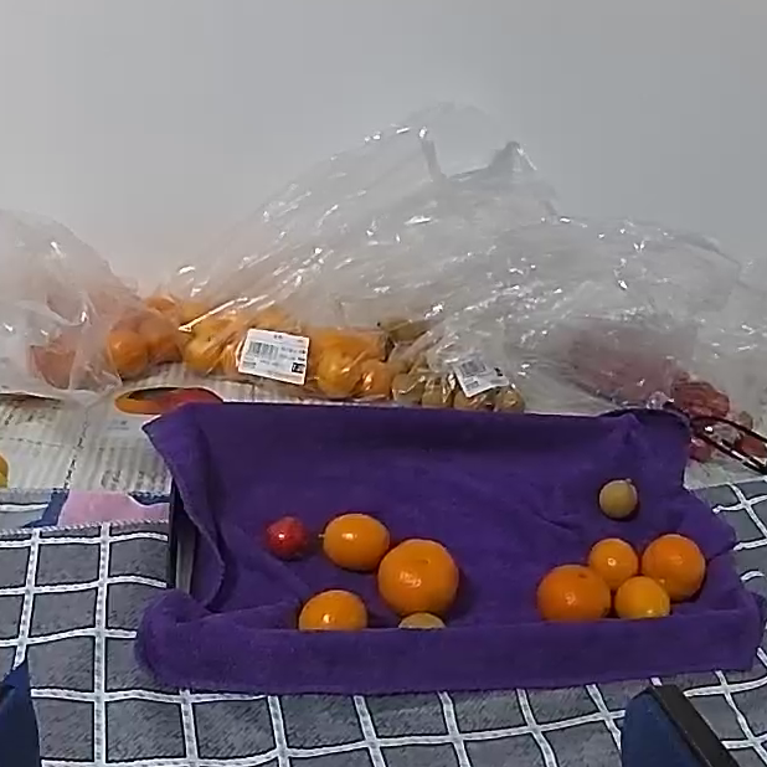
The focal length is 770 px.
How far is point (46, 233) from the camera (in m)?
0.444
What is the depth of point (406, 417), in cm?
52.5
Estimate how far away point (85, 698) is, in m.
0.340
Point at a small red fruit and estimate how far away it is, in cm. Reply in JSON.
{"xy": [287, 536], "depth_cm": 42.6}
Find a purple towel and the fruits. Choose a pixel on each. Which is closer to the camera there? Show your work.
Purple towel: pixel (454, 474), depth ≈ 51.5 cm
Fruits: pixel (417, 576), depth ≈ 38.9 cm
Depths: 38.9 < 51.5
Closer to the camera: fruits
